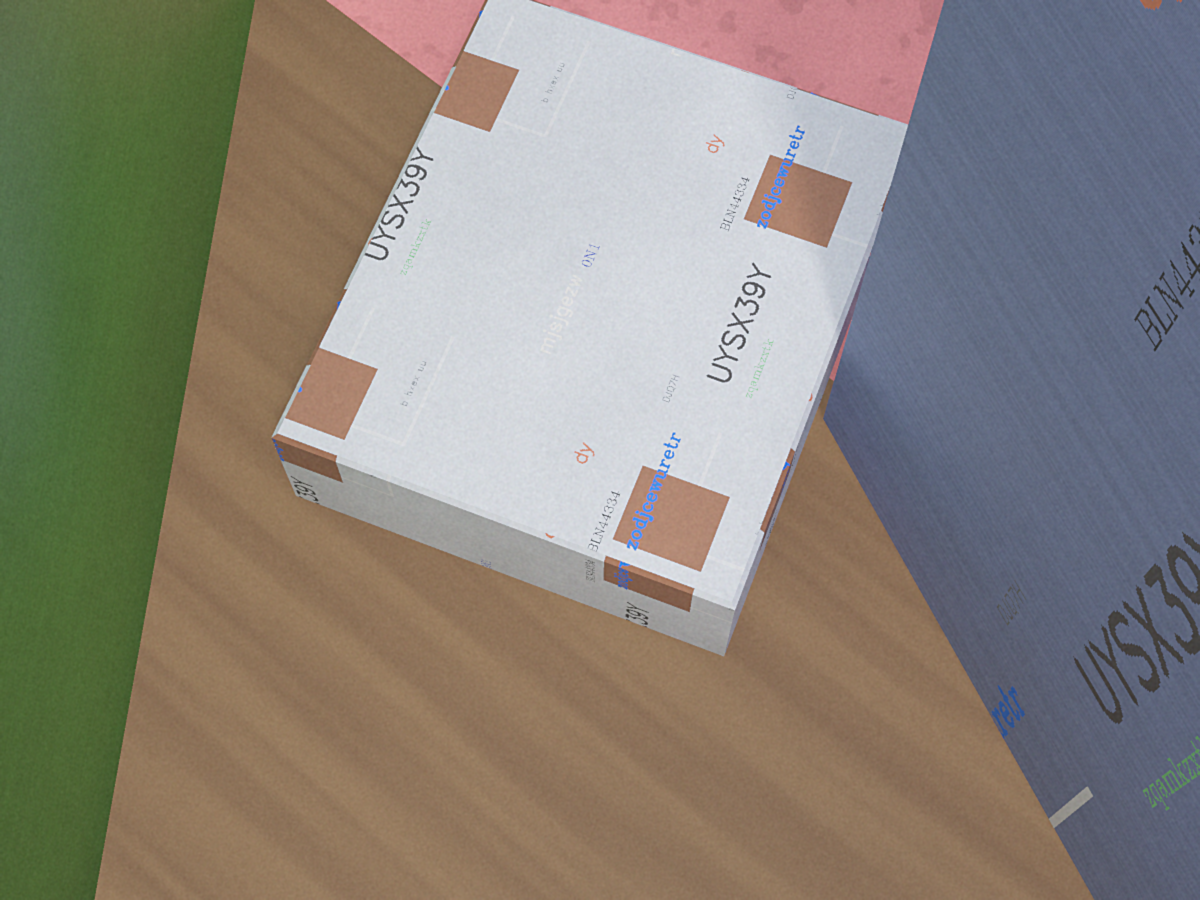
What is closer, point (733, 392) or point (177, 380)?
point (733, 392)

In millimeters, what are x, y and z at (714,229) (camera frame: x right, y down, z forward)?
(18, -35, 306)

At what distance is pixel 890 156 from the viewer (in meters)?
0.311

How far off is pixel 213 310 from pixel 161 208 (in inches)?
1.30

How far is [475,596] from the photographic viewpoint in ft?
1.024

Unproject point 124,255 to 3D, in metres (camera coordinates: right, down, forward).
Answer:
(-0.070, -0.029, 0.283)

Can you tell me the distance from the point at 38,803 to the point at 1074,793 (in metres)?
0.148

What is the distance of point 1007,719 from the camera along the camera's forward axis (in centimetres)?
29.7

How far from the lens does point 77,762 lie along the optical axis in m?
0.279

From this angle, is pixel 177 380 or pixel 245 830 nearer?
pixel 245 830

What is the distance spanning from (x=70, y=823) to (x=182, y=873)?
0.079 feet

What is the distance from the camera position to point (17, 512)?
0.801 ft

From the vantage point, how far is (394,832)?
0.978 ft

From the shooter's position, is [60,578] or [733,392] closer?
[60,578]

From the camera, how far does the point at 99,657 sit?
28.6cm

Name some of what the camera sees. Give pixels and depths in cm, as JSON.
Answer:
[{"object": "box", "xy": [596, 318], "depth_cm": 30.0}]

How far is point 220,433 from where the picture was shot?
32.2 centimetres

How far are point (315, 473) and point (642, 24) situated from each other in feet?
0.361
